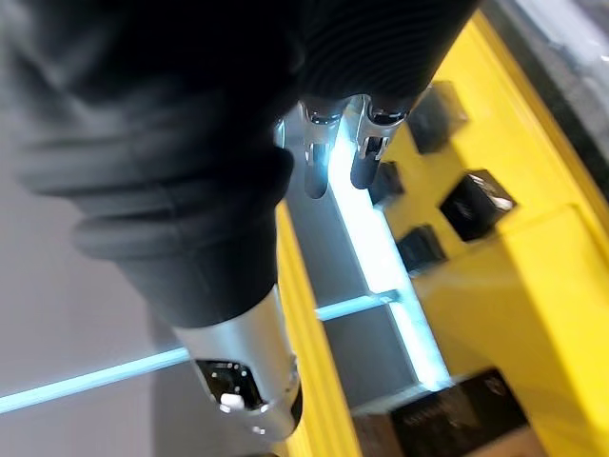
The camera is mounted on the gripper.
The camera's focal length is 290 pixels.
**Question:** depth from camera for the spot at pixel (520,24)
(Unit: meters)
**Answer:** 0.574

**Question:** In three-dimensional space, how far apart are the spot at pixel (194,197) and the spot at pixel (188,248)? (Unit: meters)
**Answer:** 0.012

**Question:** I'd like the distance from the camera to the spot at pixel (188,248). (Unit: meters)
**Answer:** 0.062

